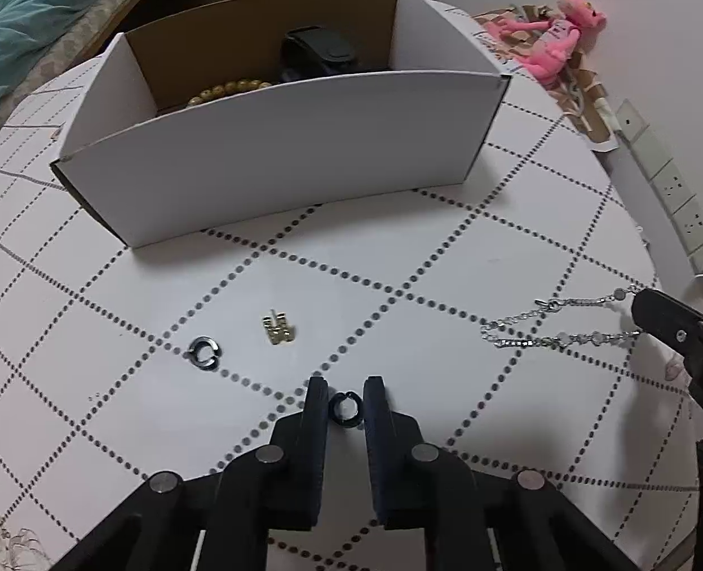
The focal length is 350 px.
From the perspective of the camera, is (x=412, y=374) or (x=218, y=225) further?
(x=218, y=225)

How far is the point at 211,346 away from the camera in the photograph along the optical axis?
0.134 meters

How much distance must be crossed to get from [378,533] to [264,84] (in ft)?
0.816

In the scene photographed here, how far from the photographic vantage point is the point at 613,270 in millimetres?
159

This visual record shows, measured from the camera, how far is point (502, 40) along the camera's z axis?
0.656m

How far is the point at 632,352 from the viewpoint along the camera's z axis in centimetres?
13.9

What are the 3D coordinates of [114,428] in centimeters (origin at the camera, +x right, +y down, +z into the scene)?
(-10.4, 6.3, 11.7)

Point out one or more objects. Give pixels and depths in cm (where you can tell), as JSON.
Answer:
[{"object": "gold stud", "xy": [278, 329], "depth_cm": 13.4}, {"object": "bead bracelet", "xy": [228, 89]}, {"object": "dark ring", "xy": [344, 408]}, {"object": "open cardboard box", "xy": [284, 150], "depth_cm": 12.5}]

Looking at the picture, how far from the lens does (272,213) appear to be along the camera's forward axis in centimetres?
16.1

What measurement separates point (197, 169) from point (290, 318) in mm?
72

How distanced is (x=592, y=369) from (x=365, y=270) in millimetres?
123

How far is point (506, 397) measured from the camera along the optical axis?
131 mm

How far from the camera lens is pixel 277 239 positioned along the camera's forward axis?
15.6cm

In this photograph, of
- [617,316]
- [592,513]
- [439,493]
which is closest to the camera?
[439,493]

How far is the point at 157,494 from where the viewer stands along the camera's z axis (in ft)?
0.192

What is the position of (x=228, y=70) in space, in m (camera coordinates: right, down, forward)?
(-0.080, -0.142, 0.185)

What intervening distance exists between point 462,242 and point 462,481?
116mm

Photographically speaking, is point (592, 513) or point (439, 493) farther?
point (592, 513)
